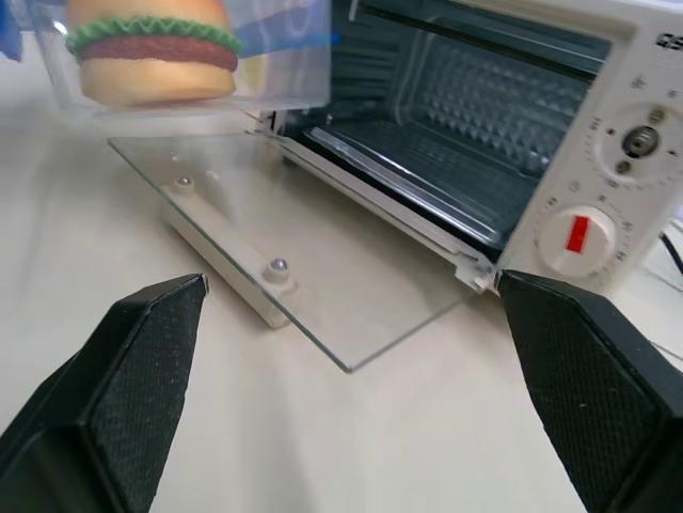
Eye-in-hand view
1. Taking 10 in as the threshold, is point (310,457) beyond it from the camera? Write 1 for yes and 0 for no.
0
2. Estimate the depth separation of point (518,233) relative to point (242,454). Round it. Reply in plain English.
Along the depth axis, point (518,233) lies beyond point (242,454) by 4 in.
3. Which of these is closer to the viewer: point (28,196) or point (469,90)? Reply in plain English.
In the depth comparison of point (28,196) and point (469,90), the closer one is point (28,196).
